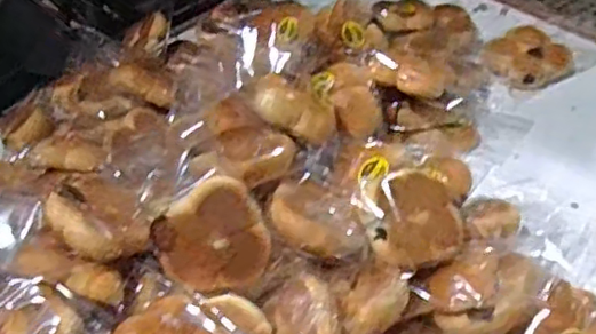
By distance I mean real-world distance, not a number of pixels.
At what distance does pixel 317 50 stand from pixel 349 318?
1.553ft

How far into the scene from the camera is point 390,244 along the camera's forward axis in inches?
29.11

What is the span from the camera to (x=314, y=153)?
0.851m

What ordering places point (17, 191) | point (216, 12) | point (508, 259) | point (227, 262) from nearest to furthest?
point (227, 262) → point (508, 259) → point (17, 191) → point (216, 12)

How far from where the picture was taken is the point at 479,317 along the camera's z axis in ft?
2.470

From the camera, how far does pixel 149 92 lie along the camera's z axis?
1.025 m

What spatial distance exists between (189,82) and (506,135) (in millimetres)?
461

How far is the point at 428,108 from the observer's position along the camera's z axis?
1.019m

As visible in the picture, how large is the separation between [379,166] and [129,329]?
0.339m

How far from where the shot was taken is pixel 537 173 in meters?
1.016

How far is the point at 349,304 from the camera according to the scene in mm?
727

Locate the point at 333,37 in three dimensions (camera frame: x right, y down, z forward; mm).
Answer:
(51, -190, 1058)

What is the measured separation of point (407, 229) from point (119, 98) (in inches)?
19.02

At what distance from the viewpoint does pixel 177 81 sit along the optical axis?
3.403 feet

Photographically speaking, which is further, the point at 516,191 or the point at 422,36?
the point at 422,36

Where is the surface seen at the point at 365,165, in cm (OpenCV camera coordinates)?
(7.7, -0.2, 83.8)

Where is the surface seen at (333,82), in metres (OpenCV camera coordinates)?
(0.047, -0.113, 0.966)

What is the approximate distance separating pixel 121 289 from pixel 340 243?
22.8 centimetres

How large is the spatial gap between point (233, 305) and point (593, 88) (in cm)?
70.7

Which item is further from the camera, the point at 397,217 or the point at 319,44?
the point at 319,44

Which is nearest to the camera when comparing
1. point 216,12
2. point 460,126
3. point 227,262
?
point 227,262

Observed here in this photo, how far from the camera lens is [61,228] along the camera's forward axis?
70.1 cm

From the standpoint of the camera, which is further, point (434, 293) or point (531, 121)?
point (531, 121)
